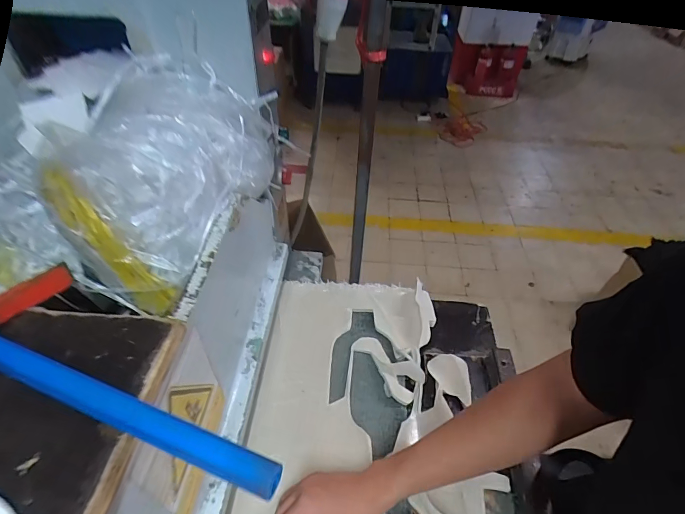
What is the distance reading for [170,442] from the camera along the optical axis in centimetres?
22.5

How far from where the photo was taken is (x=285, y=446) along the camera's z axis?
52.2cm

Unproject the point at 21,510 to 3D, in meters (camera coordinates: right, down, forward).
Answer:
(-0.183, 0.144, 0.215)

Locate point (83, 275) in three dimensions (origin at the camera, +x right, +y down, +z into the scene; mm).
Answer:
(-273, 20, 399)

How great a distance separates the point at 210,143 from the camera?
0.43m

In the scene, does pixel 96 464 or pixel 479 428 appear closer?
pixel 96 464

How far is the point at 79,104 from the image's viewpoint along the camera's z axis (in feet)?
1.49

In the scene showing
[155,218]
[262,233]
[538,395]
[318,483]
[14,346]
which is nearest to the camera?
[14,346]

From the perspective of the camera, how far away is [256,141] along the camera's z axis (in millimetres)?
508

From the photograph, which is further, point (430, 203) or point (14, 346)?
point (430, 203)

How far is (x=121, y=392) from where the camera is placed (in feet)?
0.83

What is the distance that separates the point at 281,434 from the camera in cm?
52.8

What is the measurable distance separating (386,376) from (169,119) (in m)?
0.46

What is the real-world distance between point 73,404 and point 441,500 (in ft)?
1.40

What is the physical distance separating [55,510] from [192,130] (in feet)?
1.13

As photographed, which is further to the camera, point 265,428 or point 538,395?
point 265,428

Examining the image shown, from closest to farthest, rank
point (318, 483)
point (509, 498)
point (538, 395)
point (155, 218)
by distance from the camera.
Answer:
point (155, 218), point (538, 395), point (318, 483), point (509, 498)

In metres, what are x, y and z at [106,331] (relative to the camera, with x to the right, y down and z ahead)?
(-0.187, 0.059, 0.300)

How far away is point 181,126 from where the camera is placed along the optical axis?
1.327 ft

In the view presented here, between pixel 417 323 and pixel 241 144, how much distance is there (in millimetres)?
407

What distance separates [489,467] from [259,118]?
1.697ft

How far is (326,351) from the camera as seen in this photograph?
641 mm

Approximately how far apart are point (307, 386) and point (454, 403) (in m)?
0.23
